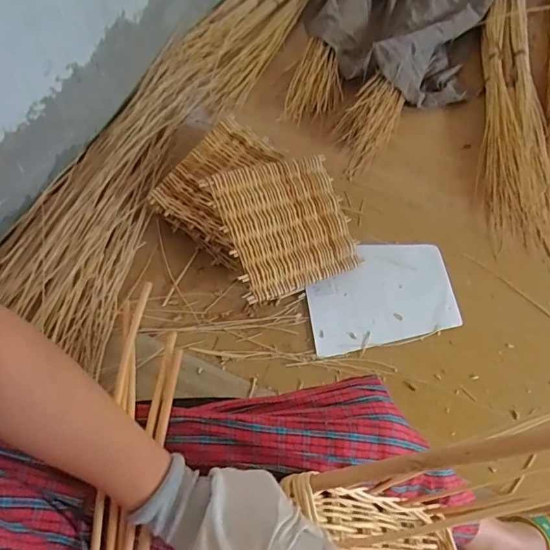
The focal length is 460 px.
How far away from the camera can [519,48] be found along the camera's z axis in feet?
4.685

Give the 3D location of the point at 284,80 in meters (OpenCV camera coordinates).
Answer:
(0.026, -0.548, 1.303)

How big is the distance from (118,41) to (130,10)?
71mm

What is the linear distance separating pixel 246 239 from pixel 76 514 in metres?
0.600

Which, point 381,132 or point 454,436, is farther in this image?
point 381,132

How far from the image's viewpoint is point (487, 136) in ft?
4.082

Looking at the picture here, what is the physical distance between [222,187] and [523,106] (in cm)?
94.1

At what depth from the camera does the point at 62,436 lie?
0.348 m

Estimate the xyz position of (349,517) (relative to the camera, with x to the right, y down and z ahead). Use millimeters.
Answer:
(77, 251, 481)

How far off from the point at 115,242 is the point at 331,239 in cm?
45.4

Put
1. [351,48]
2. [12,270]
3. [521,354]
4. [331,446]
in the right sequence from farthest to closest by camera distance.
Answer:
[351,48]
[521,354]
[12,270]
[331,446]

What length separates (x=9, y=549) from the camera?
32.5cm

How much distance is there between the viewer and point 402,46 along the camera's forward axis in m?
1.273

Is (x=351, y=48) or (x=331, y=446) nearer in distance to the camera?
(x=331, y=446)

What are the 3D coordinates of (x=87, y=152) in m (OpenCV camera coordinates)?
(-0.423, -0.277, 1.043)

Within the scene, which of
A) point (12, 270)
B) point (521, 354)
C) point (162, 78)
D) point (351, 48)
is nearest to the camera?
point (12, 270)

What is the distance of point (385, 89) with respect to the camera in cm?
124.5

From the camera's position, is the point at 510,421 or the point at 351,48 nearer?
the point at 510,421

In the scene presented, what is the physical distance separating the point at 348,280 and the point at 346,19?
3.041 ft

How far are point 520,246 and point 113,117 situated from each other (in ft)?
3.367

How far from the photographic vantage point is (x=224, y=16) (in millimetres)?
1372

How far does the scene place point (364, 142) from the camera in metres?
1.197

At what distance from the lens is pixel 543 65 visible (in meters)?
1.426
